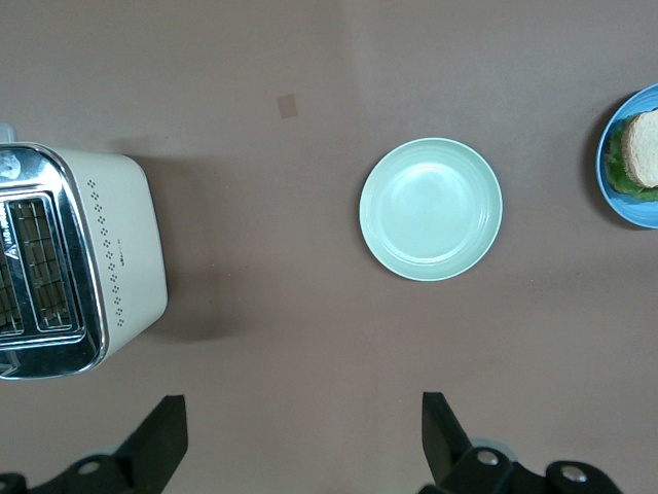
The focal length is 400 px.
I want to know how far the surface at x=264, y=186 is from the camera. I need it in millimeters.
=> It's about 573 millimeters away.
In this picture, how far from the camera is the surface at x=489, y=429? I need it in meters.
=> 0.636 meters.
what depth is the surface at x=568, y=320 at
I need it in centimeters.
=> Looks like 60.3 centimeters.
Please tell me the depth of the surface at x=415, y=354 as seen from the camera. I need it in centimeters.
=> Depth: 61.5 centimeters.
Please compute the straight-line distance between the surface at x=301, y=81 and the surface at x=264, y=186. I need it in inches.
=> That's roughly 6.0 inches.
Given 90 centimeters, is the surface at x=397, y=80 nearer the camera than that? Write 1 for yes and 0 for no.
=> 1
